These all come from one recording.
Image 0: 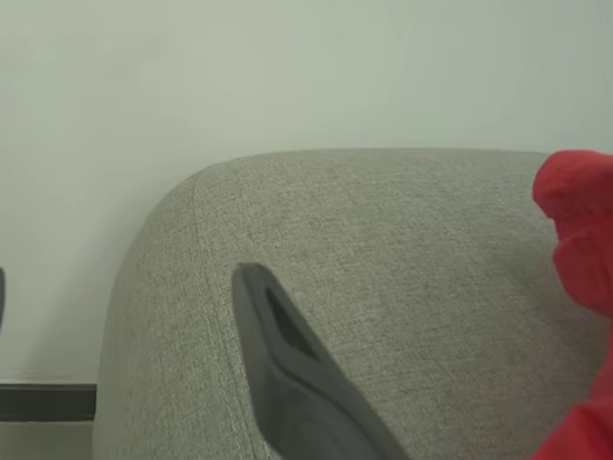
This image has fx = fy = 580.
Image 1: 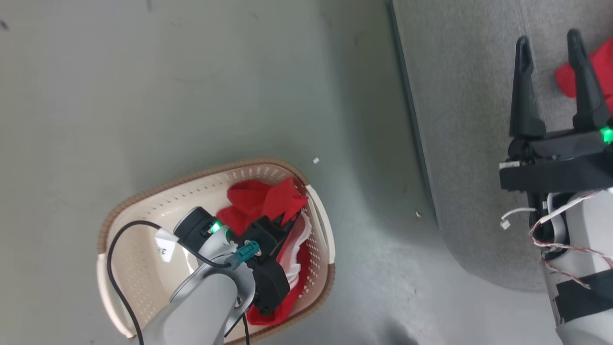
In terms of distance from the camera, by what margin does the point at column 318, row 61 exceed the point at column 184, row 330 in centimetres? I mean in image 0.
About 15.6 cm
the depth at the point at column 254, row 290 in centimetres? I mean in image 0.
About 10.1 cm
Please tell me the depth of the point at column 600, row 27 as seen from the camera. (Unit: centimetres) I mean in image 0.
About 42.6 cm
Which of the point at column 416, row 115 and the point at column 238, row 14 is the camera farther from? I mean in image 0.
The point at column 416, row 115
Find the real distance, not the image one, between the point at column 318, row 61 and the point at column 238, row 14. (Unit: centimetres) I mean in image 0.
About 6.1 cm
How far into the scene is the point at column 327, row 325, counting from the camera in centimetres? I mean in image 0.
About 21.3 cm
